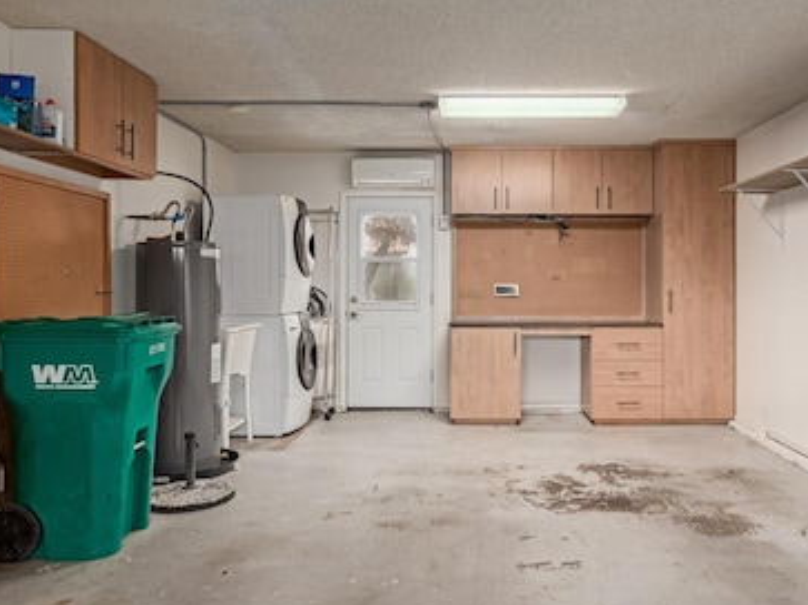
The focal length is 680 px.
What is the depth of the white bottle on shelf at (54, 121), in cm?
326.4
